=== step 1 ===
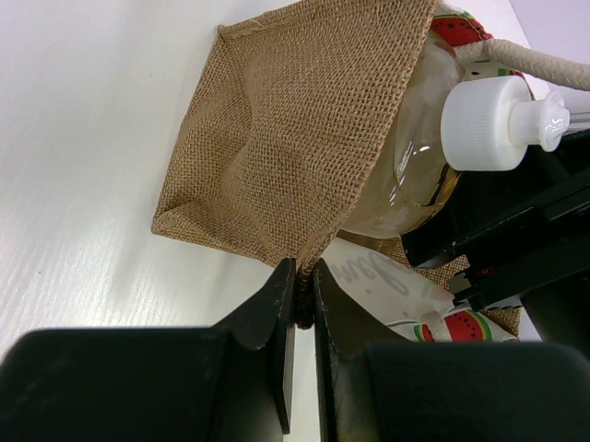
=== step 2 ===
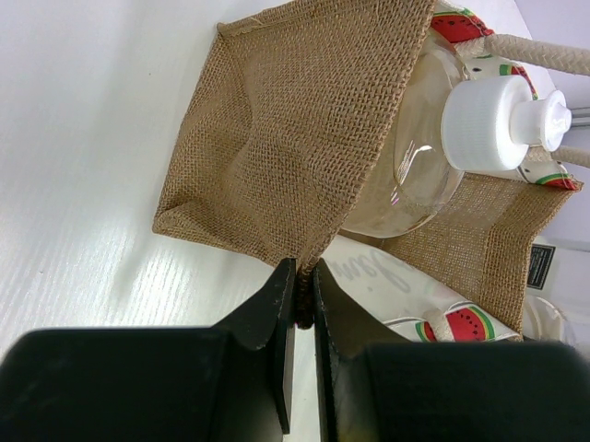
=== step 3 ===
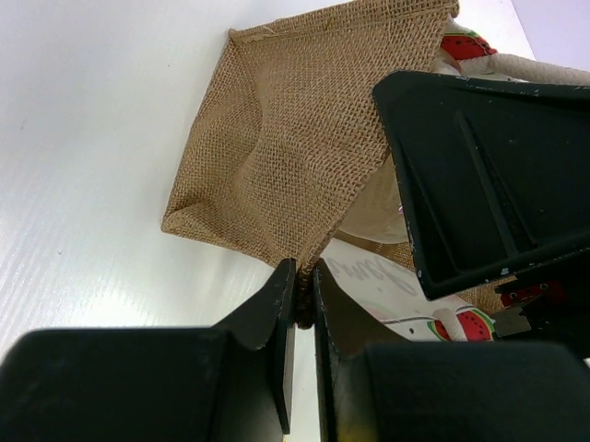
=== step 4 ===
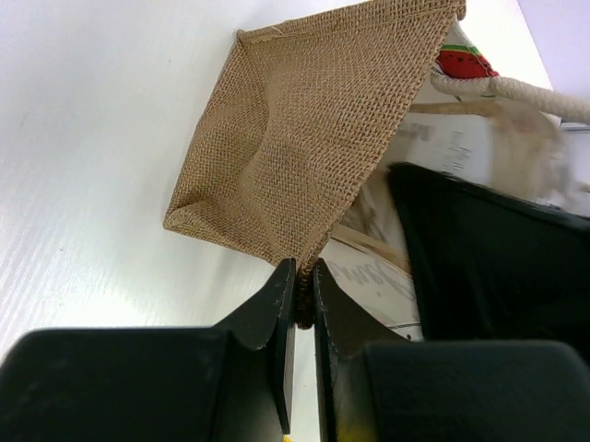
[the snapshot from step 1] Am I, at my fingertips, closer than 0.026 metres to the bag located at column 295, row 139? no
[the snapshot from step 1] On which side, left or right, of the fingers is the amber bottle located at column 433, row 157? right
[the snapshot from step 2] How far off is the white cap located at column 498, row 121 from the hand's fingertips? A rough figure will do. roughly 0.09 metres
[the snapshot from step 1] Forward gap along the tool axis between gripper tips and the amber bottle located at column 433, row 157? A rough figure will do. roughly 0.02 metres
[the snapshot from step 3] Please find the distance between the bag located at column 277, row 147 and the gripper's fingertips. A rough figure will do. roughly 0.05 metres
